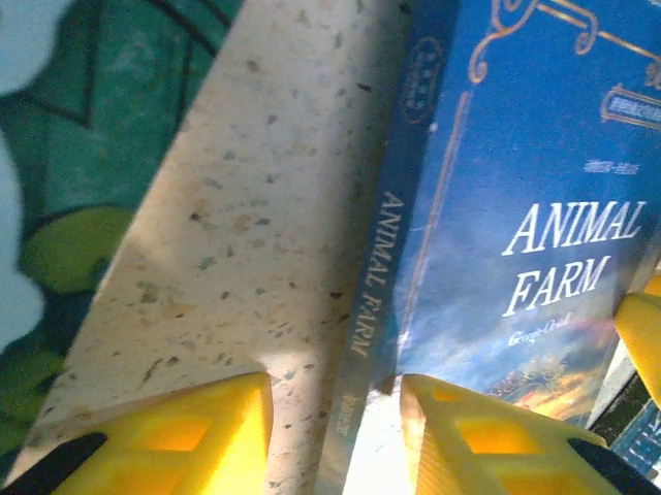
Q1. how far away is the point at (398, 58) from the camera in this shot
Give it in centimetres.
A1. 7.3

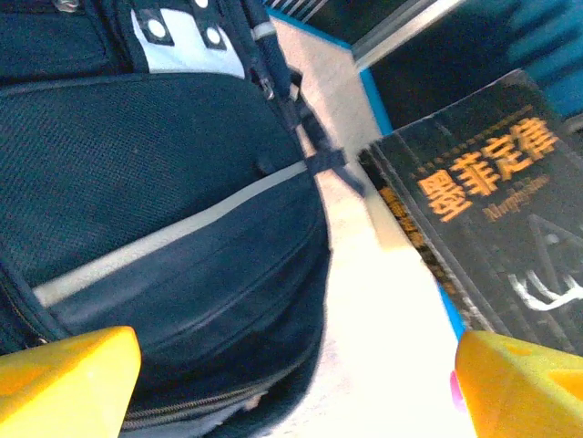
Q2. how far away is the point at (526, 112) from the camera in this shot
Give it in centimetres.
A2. 23.5

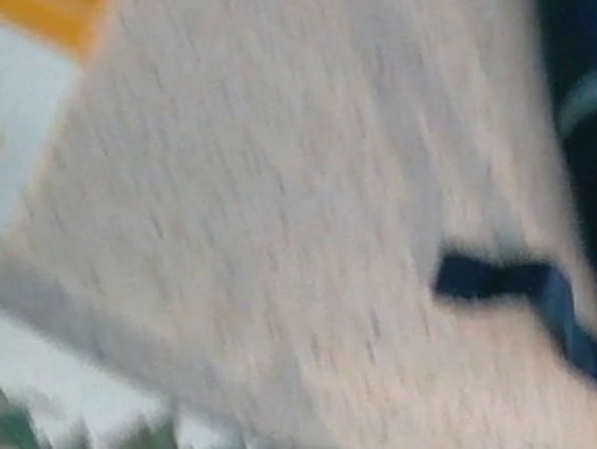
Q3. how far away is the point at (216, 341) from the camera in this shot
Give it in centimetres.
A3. 26.3

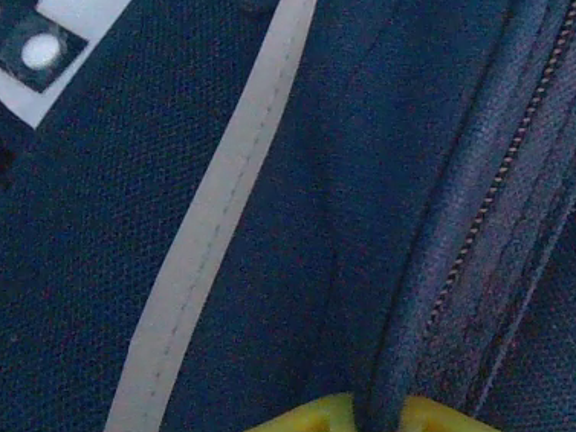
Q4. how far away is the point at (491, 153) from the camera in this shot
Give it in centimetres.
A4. 7.8

